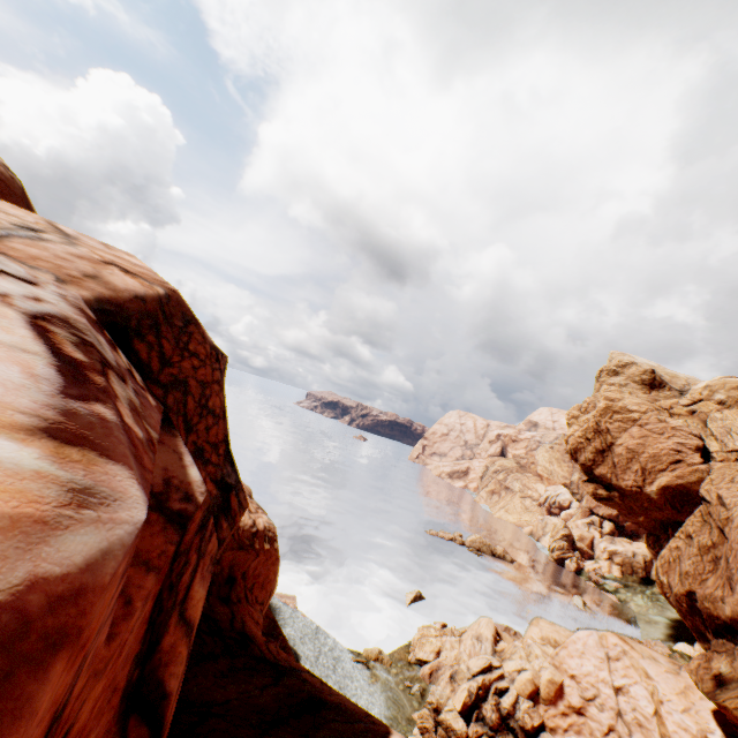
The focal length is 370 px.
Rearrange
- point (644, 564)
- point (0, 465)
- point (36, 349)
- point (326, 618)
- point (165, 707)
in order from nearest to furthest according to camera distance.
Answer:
point (0, 465), point (36, 349), point (165, 707), point (326, 618), point (644, 564)

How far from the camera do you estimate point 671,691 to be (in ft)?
77.3

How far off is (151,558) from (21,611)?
3.02 meters

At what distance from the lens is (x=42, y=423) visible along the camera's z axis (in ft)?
8.10

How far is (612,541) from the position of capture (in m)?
79.6

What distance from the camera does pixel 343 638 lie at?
114ft

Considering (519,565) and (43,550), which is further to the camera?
(519,565)

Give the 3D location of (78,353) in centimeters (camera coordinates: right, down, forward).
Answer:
(-298, -16, 380)

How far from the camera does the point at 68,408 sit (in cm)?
282

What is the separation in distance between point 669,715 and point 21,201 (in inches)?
1787

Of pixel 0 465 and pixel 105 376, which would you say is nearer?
pixel 0 465

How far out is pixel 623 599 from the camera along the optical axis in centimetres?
6762

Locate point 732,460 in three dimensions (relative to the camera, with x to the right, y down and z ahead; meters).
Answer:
(43.69, 11.01, 44.31)

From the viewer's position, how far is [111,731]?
4.07 metres

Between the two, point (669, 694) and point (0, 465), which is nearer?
point (0, 465)

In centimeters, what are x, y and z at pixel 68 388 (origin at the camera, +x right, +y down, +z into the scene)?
(-251, 16, 308)

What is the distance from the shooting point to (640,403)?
5525 centimetres

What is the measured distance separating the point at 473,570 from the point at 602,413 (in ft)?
106

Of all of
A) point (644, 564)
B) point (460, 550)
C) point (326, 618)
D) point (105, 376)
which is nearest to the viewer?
point (105, 376)

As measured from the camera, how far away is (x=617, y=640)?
26844mm

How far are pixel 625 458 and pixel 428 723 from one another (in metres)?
41.6

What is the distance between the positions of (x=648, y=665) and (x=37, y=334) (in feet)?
122

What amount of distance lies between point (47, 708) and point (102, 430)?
5.52 ft
